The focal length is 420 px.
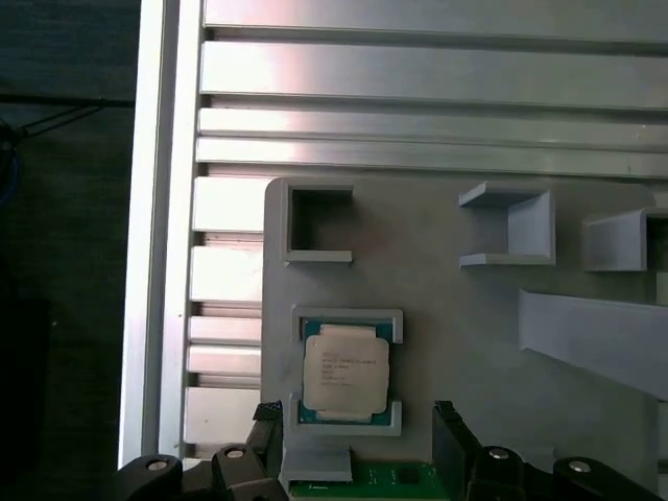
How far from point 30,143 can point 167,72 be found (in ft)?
3.731

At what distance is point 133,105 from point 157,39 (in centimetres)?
93.4

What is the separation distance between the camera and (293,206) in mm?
195

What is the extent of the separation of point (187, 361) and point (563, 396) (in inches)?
8.28

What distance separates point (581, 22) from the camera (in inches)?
9.41

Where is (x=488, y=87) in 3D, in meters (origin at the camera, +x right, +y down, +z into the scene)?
(0.091, -0.097, 0.238)

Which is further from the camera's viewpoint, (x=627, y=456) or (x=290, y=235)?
(x=627, y=456)

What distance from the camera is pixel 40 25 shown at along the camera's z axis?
3.687 feet

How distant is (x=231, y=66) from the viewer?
23.9cm

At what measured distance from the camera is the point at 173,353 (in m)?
0.234

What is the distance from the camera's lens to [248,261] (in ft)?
0.774

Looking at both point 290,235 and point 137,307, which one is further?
point 137,307

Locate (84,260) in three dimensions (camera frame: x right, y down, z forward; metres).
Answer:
(-0.654, 0.015, 1.084)

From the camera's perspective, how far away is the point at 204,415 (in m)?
0.233

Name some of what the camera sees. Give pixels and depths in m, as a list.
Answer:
- green memory stick (388, 481): 0.206 m
- cpu (344, 372): 0.211 m
- grey holder block (585, 336): 0.171 m

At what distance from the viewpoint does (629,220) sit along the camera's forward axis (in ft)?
0.638

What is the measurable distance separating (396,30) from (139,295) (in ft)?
0.698

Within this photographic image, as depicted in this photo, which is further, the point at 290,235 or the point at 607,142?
the point at 607,142
